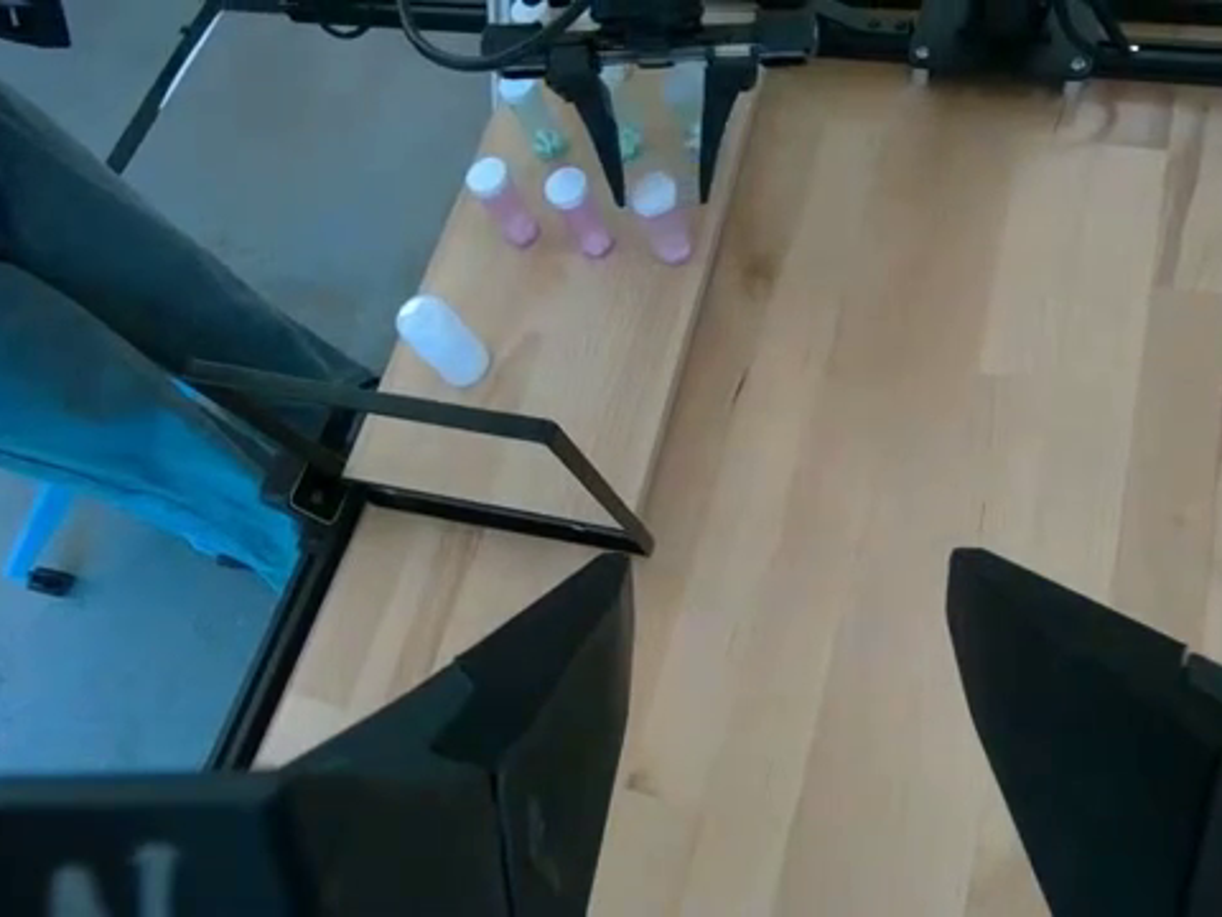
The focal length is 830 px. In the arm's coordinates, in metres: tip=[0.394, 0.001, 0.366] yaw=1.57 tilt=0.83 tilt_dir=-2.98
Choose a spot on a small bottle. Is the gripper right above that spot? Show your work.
Small bottle: pixel (568, 199)
Going straight down, the gripper lands at: (869, 788)
Error right in the picture ≈ -0.150 m
Error up in the picture ≈ 0.322 m
Picture right, in the arm's axes = (cos(yaw), sin(yaw)) = (cos(1.57), sin(1.57)) = (0.001, 1.000)
Picture up, in the arm's axes = (-sin(yaw), cos(yaw)) = (-1.000, 0.001)
Move = error right × picture right + error up × picture up = -0.150 × (0.001, 1.000) + 0.322 × (-1.000, 0.001) = (-0.322, -0.150) m
Target = tip + move = (0.394, 0.001) + (-0.322, -0.150) = (0.072, -0.149) m
Distance to move = √((-0.322)² + (-0.150)²) = 0.355 m
Lined up (within 0.02 m)? 0.355 ≥ 0.02, so no
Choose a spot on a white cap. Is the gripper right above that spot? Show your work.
White cap: pixel (655, 199)
Going straight down, the gripper lands at: (869, 788)
Error right in the picture ≈ -0.097 m
Error up in the picture ≈ 0.314 m
Picture right, in the arm's axes = (cos(yaw), sin(yaw)) = (cos(1.57), sin(1.57)) = (0.001, 1.000)
Picture up, in the arm's axes = (-sin(yaw), cos(yaw)) = (-1.000, 0.001)
Move = error right × picture right + error up × picture up = -0.097 × (0.001, 1.000) + 0.314 × (-1.000, 0.001) = (-0.314, -0.097) m
Target = tip + move = (0.394, 0.001) + (-0.314, -0.097) = (0.080, -0.096) m
Distance to move = √((-0.314)² + (-0.097)²) = 0.329 m
Lined up (within 0.02 m)? 0.329 ≥ 0.02, so no
